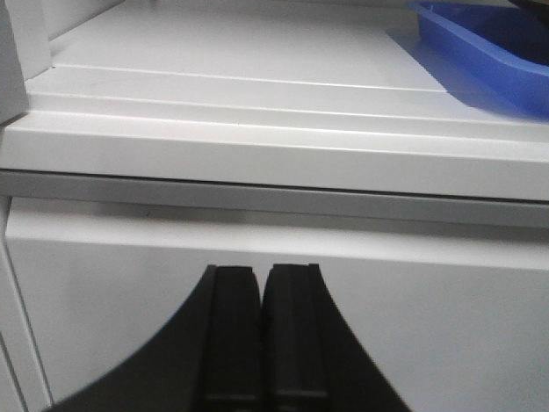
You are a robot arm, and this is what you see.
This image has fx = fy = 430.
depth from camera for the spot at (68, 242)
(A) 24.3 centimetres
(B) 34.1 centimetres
A
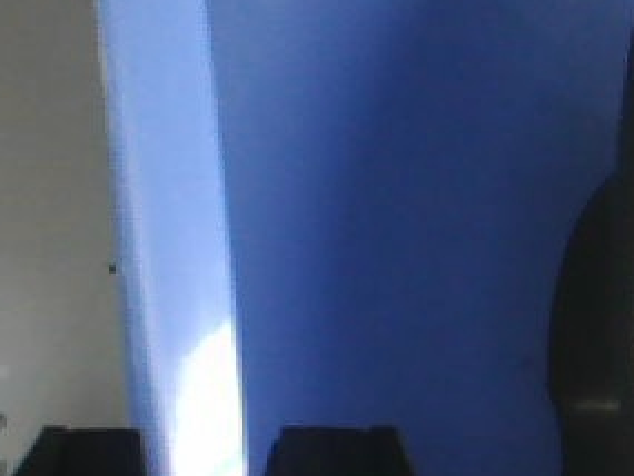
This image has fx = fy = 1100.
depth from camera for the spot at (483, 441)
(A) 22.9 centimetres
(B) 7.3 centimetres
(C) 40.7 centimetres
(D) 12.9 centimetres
A
